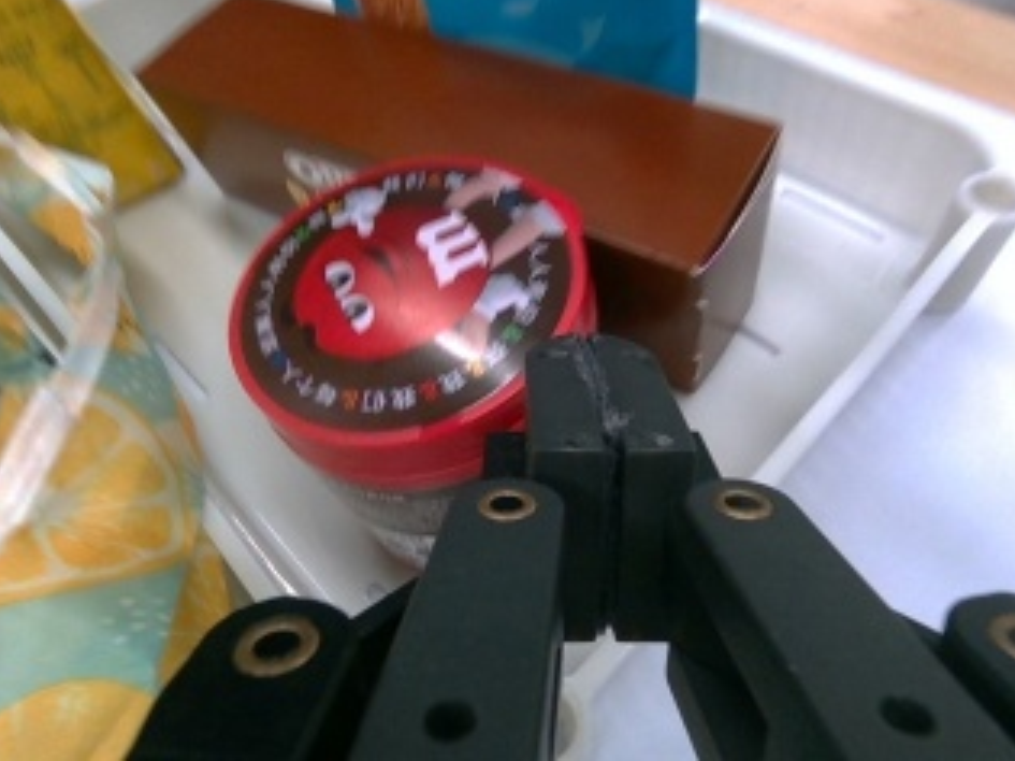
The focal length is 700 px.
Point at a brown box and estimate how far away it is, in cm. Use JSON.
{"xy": [285, 82], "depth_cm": 19.8}
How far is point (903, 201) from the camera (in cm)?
21.1
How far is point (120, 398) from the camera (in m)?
0.138
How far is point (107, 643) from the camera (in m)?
0.100
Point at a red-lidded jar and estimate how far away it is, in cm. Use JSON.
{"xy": [404, 288], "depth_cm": 11.5}
